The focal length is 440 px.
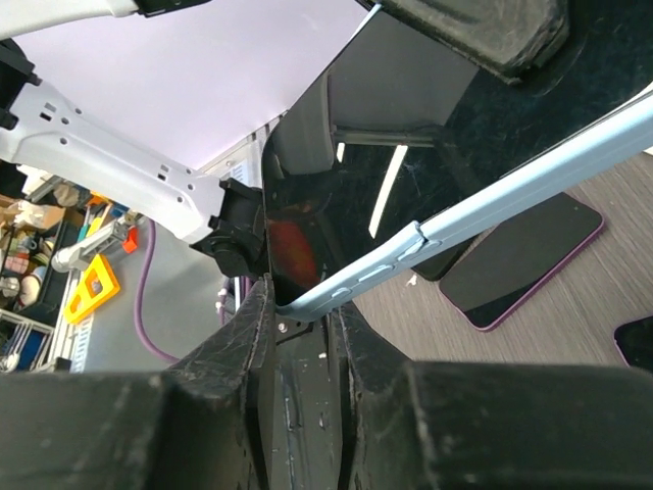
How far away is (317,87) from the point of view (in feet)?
0.467

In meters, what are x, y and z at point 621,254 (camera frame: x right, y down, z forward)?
(0.245, 0.008, 0.370)

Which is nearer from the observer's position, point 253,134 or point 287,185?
point 287,185

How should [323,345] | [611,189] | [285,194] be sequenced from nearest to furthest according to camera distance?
[285,194]
[611,189]
[323,345]

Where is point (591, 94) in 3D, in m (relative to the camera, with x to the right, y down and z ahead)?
(0.044, -0.025, 0.075)

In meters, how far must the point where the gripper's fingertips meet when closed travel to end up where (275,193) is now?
0.036

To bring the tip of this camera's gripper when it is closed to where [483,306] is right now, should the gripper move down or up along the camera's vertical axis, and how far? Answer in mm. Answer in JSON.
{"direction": "down", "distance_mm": 39}

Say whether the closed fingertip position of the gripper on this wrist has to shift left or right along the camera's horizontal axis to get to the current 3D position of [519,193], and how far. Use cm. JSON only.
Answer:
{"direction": "right", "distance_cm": 4.2}

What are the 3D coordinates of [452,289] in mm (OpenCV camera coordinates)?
(122, 43, 431)

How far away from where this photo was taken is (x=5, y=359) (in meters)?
2.216

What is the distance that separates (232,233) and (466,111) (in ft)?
1.247

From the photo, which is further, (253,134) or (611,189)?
(253,134)

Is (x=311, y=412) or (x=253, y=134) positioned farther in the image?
(x=253, y=134)

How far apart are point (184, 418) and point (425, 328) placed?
1.342ft

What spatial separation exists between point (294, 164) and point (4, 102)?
0.328 m

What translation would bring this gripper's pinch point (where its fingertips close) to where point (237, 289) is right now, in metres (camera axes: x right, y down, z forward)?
(-0.117, 0.044, 0.459)

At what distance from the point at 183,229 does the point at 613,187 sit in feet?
1.330

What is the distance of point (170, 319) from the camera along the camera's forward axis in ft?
2.165

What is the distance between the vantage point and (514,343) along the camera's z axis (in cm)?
38.3

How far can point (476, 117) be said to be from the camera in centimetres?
9.1

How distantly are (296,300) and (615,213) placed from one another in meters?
0.374

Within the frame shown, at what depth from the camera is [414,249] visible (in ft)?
0.312

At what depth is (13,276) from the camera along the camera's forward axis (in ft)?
7.879

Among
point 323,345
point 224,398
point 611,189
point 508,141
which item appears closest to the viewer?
point 224,398

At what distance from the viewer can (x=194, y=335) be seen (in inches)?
24.15

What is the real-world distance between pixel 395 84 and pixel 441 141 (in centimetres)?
2.7

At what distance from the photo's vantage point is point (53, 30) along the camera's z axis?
57.3 centimetres
